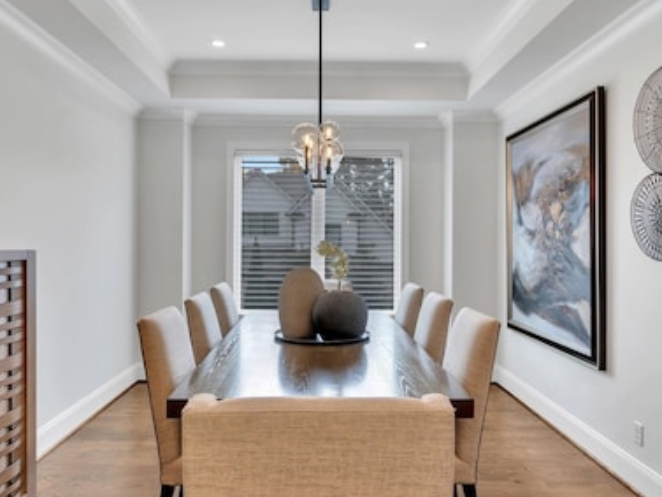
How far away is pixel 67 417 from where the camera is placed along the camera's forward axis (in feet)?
12.1

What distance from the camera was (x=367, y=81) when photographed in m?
4.60

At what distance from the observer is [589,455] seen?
11.1ft

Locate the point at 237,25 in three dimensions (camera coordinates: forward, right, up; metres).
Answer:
(3.72, -0.61, 1.45)

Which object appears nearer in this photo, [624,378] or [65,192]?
[624,378]

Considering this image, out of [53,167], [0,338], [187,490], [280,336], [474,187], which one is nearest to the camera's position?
[187,490]

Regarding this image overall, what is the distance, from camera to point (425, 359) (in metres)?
2.51

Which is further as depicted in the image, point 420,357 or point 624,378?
point 624,378

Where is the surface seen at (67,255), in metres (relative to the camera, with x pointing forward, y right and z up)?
(3.70, -1.70, -0.04)

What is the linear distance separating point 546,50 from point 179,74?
9.04ft

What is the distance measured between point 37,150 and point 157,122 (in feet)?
5.95

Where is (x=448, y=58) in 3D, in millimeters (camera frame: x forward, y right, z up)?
(4453, 911, 1472)

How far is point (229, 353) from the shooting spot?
8.44ft

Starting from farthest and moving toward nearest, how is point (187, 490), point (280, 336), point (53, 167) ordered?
point (53, 167) > point (280, 336) > point (187, 490)

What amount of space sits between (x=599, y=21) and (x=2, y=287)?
10.1 feet

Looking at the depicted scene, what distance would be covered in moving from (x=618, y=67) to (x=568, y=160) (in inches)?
27.7

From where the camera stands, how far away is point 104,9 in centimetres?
314

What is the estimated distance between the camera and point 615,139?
10.4 feet

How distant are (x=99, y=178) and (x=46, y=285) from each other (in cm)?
106

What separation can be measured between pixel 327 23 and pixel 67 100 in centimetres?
175

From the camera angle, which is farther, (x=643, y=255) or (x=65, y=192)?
(x=65, y=192)

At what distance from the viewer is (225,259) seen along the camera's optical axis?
17.6 ft

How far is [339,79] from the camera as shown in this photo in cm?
459
